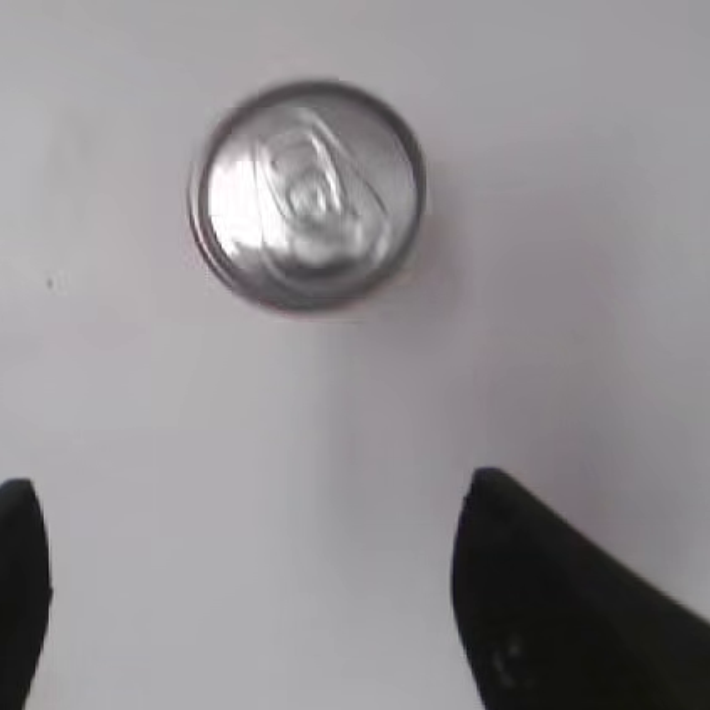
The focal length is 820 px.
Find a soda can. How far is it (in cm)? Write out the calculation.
Pixel: (308, 192)
Edge pixels: (255, 303), (362, 90)
Apparent size = √((362 − 255)² + (303 − 90)²) = 238 px
Real size ≈ 5.5 cm
Distance = focal length × real size / apparent size = 820 × 5.5 / 238 = 18.9 cm
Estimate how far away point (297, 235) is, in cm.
18.5
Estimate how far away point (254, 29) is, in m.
0.308
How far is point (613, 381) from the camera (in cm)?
33.3
